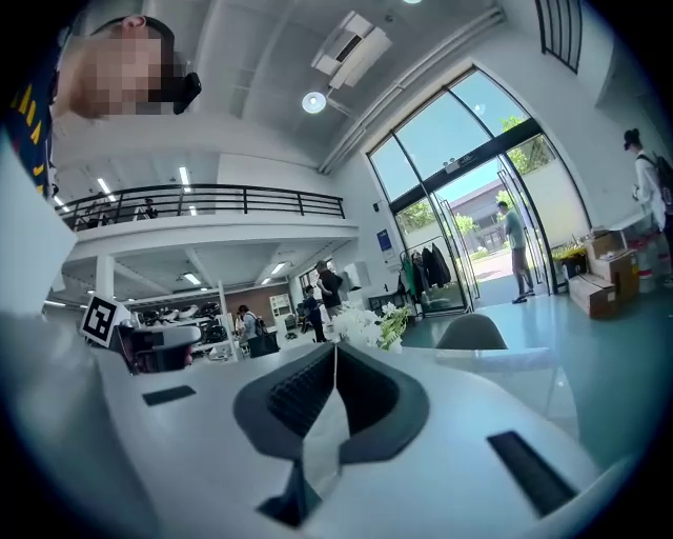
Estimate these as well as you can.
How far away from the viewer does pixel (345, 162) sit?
364.7 centimeters

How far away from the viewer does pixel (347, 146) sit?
318.6 centimeters

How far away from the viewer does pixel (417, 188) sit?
261.6 centimeters

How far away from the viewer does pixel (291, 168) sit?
337.4 centimeters

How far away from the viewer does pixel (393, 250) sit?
305.5 centimeters

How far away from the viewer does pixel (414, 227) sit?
286.9 centimeters

